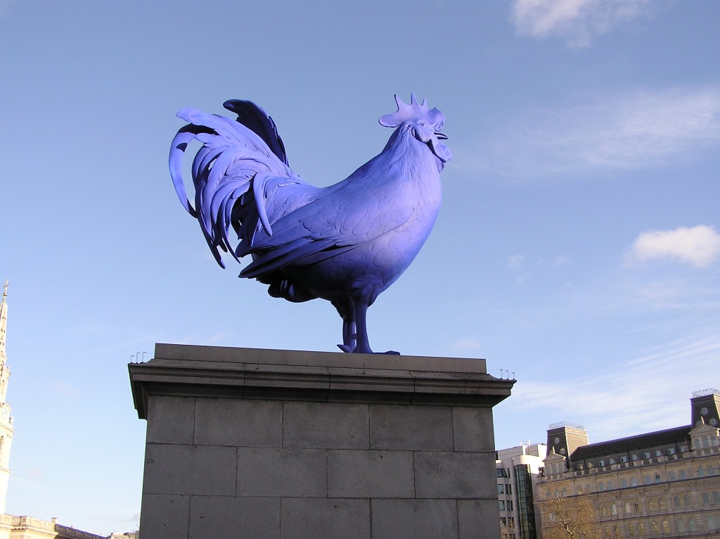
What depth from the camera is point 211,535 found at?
8.88m

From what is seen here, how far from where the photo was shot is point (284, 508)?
9148 mm

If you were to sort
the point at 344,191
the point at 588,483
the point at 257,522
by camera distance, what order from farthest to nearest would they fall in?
the point at 588,483 > the point at 344,191 > the point at 257,522

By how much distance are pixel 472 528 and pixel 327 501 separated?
74.2 inches

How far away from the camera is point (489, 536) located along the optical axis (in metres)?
9.48

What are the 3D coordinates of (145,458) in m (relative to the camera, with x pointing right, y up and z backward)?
(-2.61, -2.30, -9.12)

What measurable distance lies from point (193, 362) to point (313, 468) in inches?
80.5

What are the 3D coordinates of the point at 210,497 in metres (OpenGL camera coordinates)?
(-1.80, -2.75, -9.02)

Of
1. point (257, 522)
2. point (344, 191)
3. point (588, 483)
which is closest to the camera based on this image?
point (257, 522)

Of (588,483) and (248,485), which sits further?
(588,483)

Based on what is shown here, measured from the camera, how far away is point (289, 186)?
1098 centimetres

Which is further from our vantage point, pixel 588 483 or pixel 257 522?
pixel 588 483

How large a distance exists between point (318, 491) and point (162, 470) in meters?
1.92

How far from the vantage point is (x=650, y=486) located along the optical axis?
72062 mm

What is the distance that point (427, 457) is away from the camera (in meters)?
9.75

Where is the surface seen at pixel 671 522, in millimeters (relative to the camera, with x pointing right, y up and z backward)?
(28934, -23507, -69500)

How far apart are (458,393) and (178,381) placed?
3.64m

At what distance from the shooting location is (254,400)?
960 cm

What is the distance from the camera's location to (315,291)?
1080 centimetres

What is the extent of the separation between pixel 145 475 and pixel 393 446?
3.10 m

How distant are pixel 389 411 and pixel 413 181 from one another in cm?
339

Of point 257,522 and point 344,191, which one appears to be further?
point 344,191

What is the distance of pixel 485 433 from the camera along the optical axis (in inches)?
394
